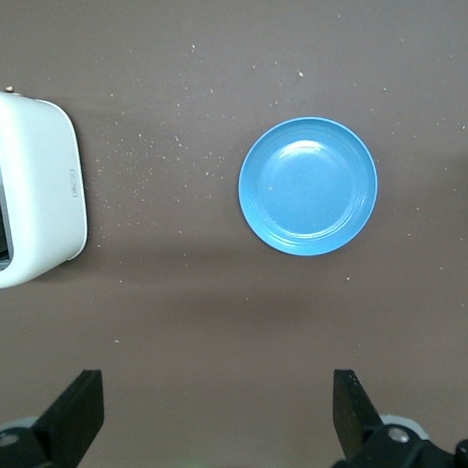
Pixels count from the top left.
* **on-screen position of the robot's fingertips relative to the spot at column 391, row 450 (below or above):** Above.
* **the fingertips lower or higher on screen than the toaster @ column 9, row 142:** Lower.
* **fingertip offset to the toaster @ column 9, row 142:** Left: 0.24 m, up: 0.13 m and forward: 0.26 m.
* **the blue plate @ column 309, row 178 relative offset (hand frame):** Right: 0.10 m, up: 0.10 m and forward: 0.42 m.
